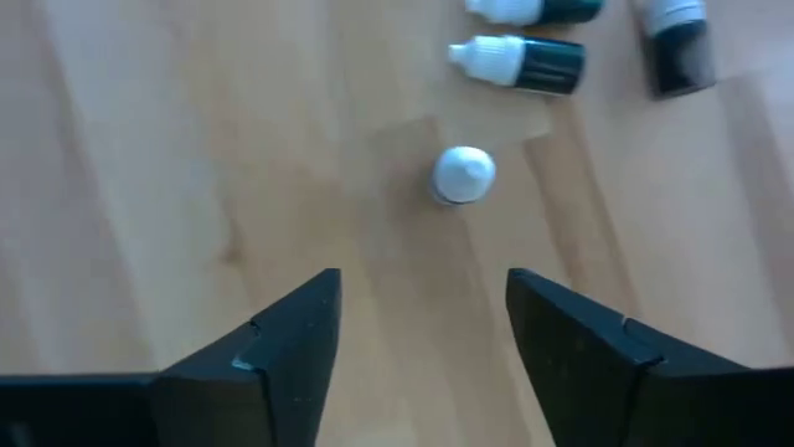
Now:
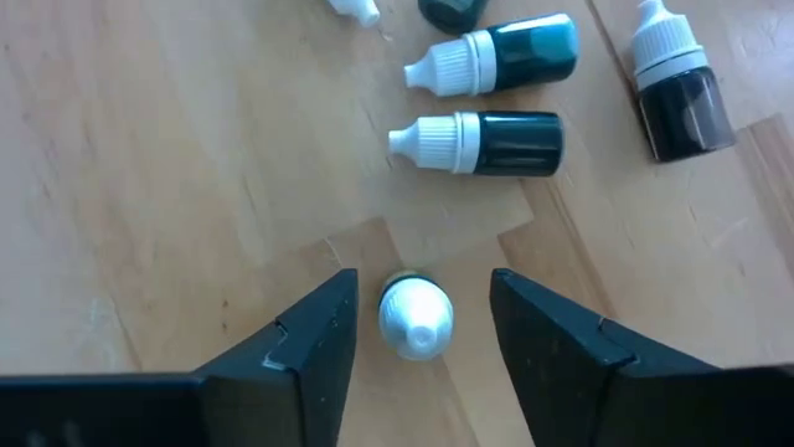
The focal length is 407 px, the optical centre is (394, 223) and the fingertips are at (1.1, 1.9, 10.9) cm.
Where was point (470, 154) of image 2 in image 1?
[511, 70]
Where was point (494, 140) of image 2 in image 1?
[530, 60]
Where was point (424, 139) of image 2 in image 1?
[478, 52]
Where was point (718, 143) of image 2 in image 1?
[704, 82]
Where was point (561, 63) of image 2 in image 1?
[589, 5]
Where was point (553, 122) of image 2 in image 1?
[578, 50]
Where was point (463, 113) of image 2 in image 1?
[509, 36]
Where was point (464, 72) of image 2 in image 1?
[514, 3]
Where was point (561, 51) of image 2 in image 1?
out of view
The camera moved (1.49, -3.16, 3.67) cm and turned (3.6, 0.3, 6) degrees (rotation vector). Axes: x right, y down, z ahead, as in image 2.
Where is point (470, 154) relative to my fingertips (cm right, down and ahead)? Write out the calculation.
In image 1: (511, 70)
Lens distortion: small
Corrected for the turn = (511, 70) rotated by (-3.6, -0.3, -6) degrees = (491, 88)
Shift in y = 88 − 154 = -66 px
Pixels from centre = 88 − 223 = -135 px
Depth = (focal length × move down − pixels from centre × move ahead) ÷ shift = (407 × (-3.16) − (-135) × 3.67) ÷ (-66) = (-1286.12 − (-495.45)) ÷ (-66) = -790.67 ÷ (-66) = 12.0 cm
Right of the camera = (x − centre x) × depth ÷ focal length = (470 − 394) × 12.0 ÷ 407 = 2.2 cm
Down from the camera = (y − centre y) × depth ÷ focal length = (154 − 223) × 12.0 ÷ 407 = -2.0 cm
From the fingertips = (right, down, depth) − fingertips = (2.2, -2.0, 12.0) − (1.1, 1.9, 10.9) = (1.1, -3.9, 1.1) cm
Would the fingertips close on that exact spot? no
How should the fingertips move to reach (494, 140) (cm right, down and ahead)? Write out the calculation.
In image 1: (530, 60)
Lens distortion: small
Corrected for the turn = (530, 60) rotated by (-3.6, -0.3, -6) degrees = (508, 76)
Shift in y = 76 − 140 = -64 px
Pixels from centre = 76 − 223 = -147 px
Depth = (focal length × move down − pixels from centre × move ahead) ÷ shift = (407 × (-3.16) − (-147) × 3.67) ÷ (-64) = (-1286.12 − (-539.49)) ÷ (-64) = -746.63 ÷ (-64) = 11.7 cm
Right of the camera = (x − centre x) × depth ÷ focal length = (494 − 394) × 11.7 ÷ 407 = 2.9 cm
Down from the camera = (y − centre y) × depth ÷ focal length = (140 − 223) × 11.7 ÷ 407 = -2.4 cm
From the fingertips = (right, down, depth) − fingertips = (2.9, -2.4, 11.7) − (1.1, 1.9, 10.9) = (1.8, -4.3, 0.8) cm
Would the fingertips close on that exact spot? no
